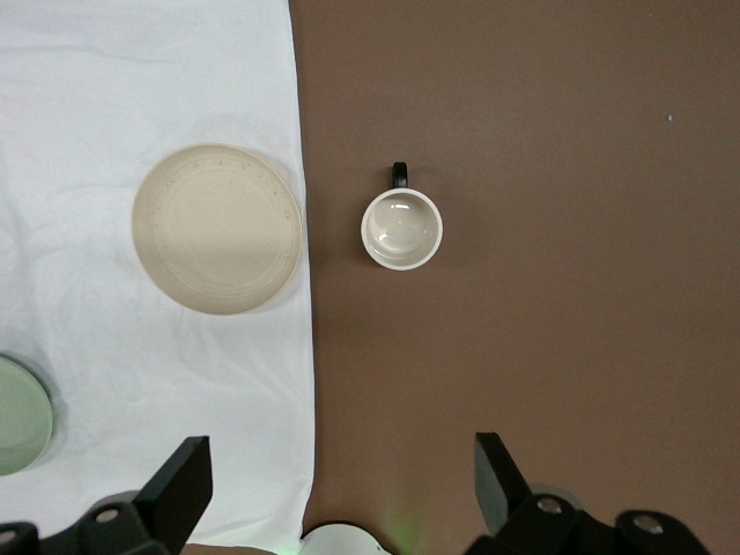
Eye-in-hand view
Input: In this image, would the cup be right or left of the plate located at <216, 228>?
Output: right
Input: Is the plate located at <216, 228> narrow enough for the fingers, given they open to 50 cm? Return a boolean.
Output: true
